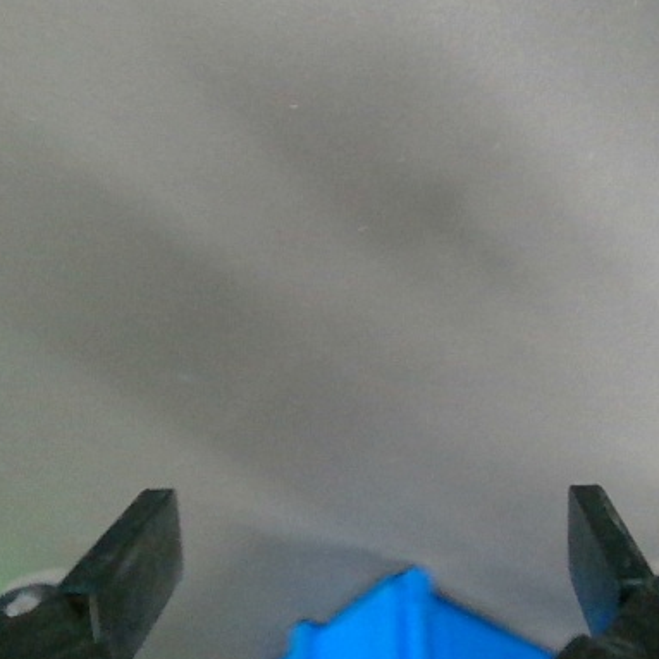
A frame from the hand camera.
(1) Based on the hand-eye camera, up or down to aim at the blue bin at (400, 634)?
Solution: Down
(2) How far forward, along the gripper's axis, is the blue bin from the tips of the jaws?
Solution: Approximately 30.9 cm
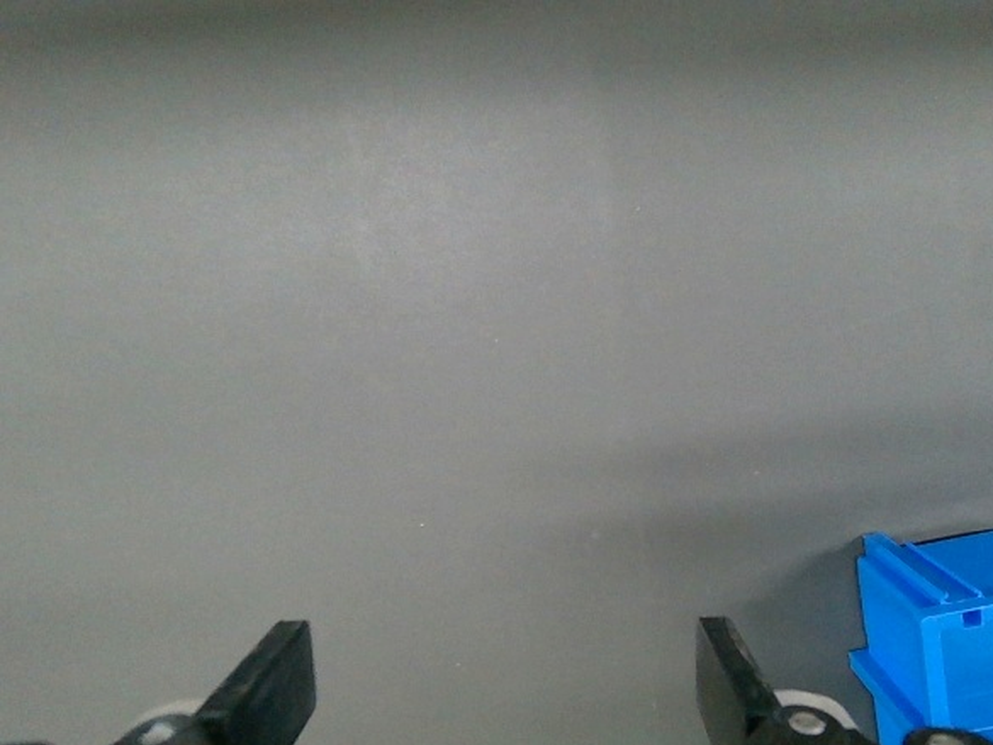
(3) How far forward, along the gripper's axis, is the blue bin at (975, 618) from the tips of the jaws?
Solution: Approximately 28.5 cm
